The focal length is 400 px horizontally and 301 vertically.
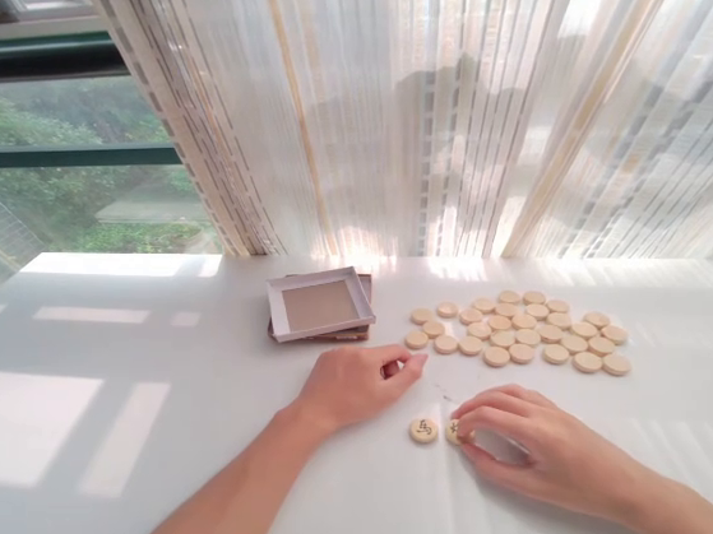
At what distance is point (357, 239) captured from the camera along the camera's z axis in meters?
0.565

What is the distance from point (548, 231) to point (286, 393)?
0.417 meters

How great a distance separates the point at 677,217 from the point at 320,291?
44.5 cm

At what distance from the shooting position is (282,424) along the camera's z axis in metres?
0.347

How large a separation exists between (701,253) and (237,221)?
2.136ft

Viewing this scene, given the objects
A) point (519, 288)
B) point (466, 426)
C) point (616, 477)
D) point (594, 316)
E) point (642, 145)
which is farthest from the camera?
point (519, 288)

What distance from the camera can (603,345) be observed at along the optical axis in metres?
0.425

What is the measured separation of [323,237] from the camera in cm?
56.7

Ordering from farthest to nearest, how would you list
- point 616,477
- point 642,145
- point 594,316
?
point 594,316 → point 642,145 → point 616,477

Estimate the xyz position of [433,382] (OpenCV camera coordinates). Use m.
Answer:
(0.079, 0.157, 0.411)

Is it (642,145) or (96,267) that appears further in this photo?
(96,267)

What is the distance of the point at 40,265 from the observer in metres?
0.663

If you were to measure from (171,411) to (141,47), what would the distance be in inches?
17.97

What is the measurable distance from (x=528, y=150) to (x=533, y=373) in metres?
0.320

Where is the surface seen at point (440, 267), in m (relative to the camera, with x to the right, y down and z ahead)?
(0.118, 0.000, 0.560)

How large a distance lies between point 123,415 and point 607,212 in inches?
24.10

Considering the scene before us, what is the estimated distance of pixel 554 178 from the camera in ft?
1.415

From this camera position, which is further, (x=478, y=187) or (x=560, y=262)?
(x=560, y=262)

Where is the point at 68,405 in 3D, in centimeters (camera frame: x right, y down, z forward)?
(-31.2, 19.9, 43.2)

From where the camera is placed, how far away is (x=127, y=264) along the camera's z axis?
0.645 metres

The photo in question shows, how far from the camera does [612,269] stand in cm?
53.1

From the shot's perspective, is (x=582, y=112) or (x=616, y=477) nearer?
(x=616, y=477)

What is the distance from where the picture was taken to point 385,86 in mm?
361
